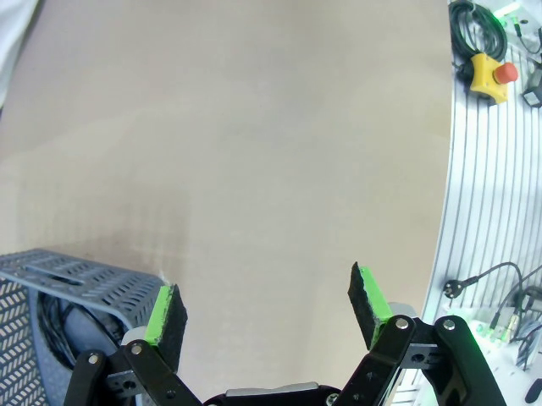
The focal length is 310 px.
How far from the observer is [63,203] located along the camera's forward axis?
0.306 m

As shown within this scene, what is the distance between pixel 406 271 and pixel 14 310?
49.0cm

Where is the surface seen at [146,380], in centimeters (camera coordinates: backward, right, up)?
(-7.5, -3.7, -5.1)

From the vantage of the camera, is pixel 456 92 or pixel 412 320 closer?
pixel 412 320

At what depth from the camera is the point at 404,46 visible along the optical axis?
0.322 m

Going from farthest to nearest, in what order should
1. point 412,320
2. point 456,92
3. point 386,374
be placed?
1. point 456,92
2. point 412,320
3. point 386,374

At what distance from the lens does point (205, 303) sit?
32.3cm

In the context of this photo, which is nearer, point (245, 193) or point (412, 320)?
point (412, 320)

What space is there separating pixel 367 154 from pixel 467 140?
31.0 cm

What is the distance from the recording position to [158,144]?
1.019 ft

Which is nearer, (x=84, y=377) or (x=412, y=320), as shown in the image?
(x=84, y=377)

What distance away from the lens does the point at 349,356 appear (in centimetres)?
33.8

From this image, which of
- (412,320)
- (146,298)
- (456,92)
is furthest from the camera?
(456,92)

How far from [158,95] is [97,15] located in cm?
15.8

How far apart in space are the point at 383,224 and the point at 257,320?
177 mm

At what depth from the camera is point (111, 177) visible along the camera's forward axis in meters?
0.309

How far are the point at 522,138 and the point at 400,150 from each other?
431mm

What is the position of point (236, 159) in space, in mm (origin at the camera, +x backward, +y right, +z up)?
(-317, -36, 50)

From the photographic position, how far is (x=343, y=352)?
0.337 meters

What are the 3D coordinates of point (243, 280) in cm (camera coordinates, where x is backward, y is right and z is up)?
(-32.4, -3.0, -7.9)

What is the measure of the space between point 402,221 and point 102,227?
1.124 feet

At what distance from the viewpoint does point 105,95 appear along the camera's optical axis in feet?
0.992

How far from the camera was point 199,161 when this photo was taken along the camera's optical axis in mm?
315
